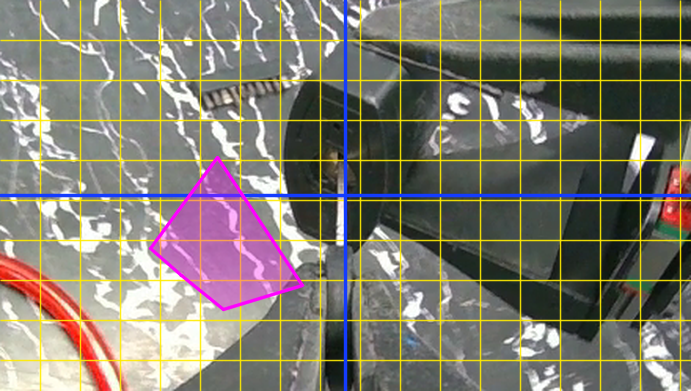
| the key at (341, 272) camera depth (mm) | 134 |
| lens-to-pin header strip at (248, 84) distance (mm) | 506 |
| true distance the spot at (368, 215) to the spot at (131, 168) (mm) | 298 |
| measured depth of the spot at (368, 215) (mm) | 177 |
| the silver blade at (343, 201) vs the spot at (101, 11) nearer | silver blade at (343, 201) |
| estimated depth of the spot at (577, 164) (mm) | 222 |
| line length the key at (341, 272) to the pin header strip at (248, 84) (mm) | 391 |
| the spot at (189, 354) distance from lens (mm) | 404 |
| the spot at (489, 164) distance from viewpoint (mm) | 218 |
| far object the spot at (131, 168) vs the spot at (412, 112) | spot at (131, 168) |
